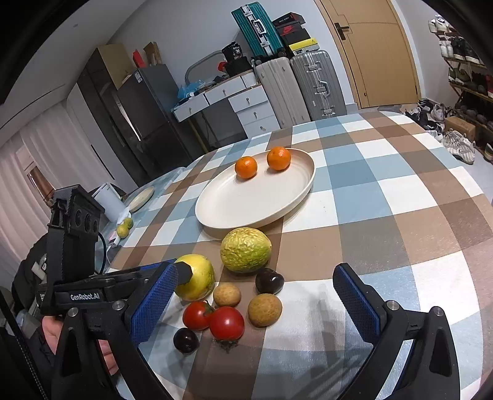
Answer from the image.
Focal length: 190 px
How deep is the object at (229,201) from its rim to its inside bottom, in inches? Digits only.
0.9
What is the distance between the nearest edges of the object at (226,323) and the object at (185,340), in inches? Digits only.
0.9
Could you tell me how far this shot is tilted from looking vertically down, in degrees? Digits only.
59
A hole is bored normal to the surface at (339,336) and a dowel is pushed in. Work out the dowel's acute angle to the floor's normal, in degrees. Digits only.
0
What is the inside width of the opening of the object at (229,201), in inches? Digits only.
7.3
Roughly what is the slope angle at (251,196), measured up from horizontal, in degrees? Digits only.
2
